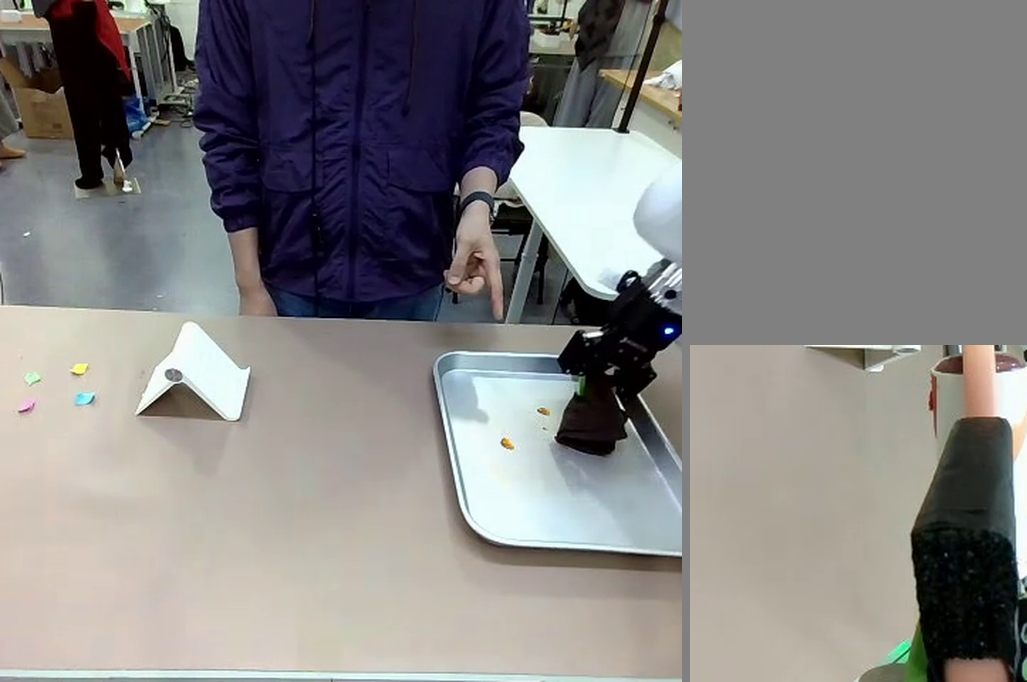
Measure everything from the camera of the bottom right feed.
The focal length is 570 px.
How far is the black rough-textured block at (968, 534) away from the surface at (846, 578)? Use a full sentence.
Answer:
Taking depth into account, the black rough-textured block at (968, 534) and the surface at (846, 578) are 19.5 inches apart.
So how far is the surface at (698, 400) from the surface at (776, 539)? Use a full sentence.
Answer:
The distance of the surface at (698, 400) from the surface at (776, 539) is about 5.5 inches.
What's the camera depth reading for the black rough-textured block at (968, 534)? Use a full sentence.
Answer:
The distance between the lens and the black rough-textured block at (968, 534) is 3.5 inches.
